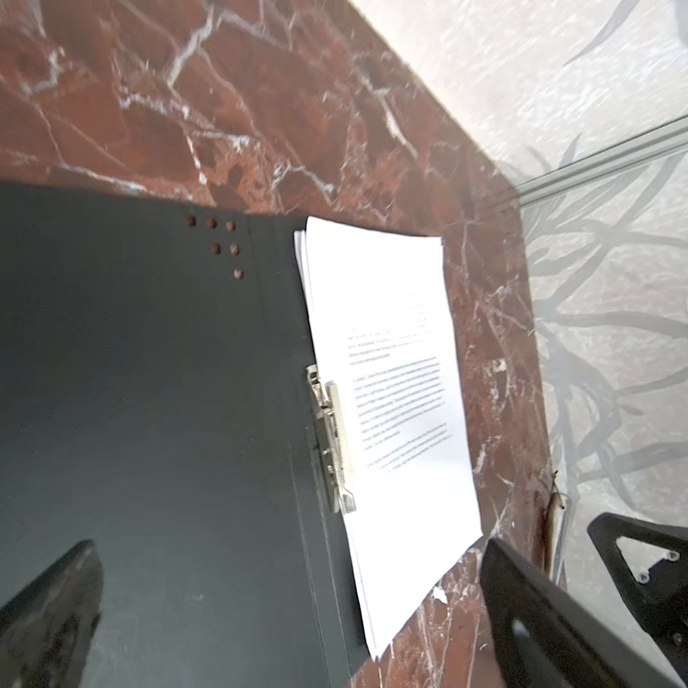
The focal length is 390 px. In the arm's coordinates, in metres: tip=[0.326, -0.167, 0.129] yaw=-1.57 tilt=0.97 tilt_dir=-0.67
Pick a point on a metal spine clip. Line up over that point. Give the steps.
Metal spine clip: pixel (324, 395)
Where the gripper would land: (111, 506)
Error right in the picture ≈ 0.141 m
Error up in the picture ≈ 0.059 m
Picture right, in the arm's axes = (cos(yaw), sin(yaw)) = (cos(-1.57), sin(-1.57)) = (0.001, -1.000)
Picture up, in the arm's axes = (-sin(yaw), cos(yaw)) = (1.000, 0.001)
Move = error right * picture right + error up * picture up = 0.141 * (0.001, -1.000) + 0.059 * (1.000, 0.001) = (0.059, -0.141) m
New position = tip + move = (0.326, -0.167) + (0.059, -0.141) = (0.385, -0.308) m
Distance to move = sqrt(0.059^2 + (-0.141)^2) = 0.153 m
Lined up already (within 0.02 m)? 0.153 >= 0.02, so no
